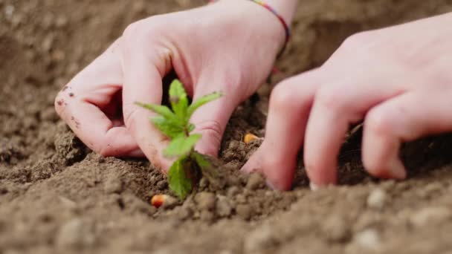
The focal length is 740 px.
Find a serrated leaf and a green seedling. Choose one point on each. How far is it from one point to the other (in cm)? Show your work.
Serrated leaf: at (160, 111), depth ≈ 36.7 cm
Green seedling: at (182, 139), depth ≈ 36.5 cm
Offset across the image ≈ 1.8 cm
Depth offset = 36.7 - 36.5 = 0.2 cm
Straight-line distance = sqrt(offset across the image^2 + depth offset^2) = sqrt(1.8^2 + 0.2^2) = 1.8 cm
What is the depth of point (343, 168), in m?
0.390
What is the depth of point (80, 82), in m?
0.467
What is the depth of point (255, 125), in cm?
49.8
